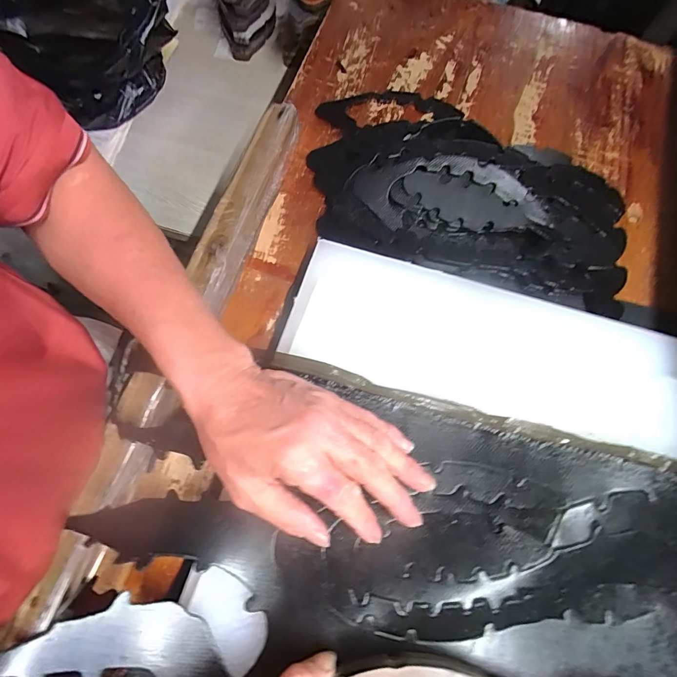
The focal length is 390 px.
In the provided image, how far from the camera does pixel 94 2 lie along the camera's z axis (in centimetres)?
62.2

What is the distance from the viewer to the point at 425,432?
0.959ft

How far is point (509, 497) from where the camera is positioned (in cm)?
27.0

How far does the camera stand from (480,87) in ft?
1.523

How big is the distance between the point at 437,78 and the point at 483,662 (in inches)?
22.34

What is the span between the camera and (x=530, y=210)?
1.247 ft

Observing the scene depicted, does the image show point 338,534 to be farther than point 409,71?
No

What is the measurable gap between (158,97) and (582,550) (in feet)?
2.865

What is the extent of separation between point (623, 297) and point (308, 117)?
39.4 cm

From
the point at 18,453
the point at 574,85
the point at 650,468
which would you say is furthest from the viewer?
the point at 574,85

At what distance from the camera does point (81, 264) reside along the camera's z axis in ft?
0.900

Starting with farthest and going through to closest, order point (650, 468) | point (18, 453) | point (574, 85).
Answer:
point (574, 85) → point (650, 468) → point (18, 453)

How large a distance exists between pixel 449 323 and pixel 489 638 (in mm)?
237

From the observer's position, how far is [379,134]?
41.1 centimetres

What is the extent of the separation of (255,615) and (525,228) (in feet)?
1.290

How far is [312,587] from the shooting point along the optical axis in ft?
0.825

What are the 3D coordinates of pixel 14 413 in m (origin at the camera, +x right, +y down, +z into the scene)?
(-0.194, 0.045, 0.231)

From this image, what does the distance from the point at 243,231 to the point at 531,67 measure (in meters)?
0.410

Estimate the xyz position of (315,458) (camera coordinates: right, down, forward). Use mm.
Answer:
(-14, 72, 231)

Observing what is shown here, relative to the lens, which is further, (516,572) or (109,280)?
(109,280)

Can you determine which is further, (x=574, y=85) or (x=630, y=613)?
(x=574, y=85)

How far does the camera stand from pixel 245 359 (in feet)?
0.921

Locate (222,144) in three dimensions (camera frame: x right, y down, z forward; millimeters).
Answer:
(-198, -331, 657)
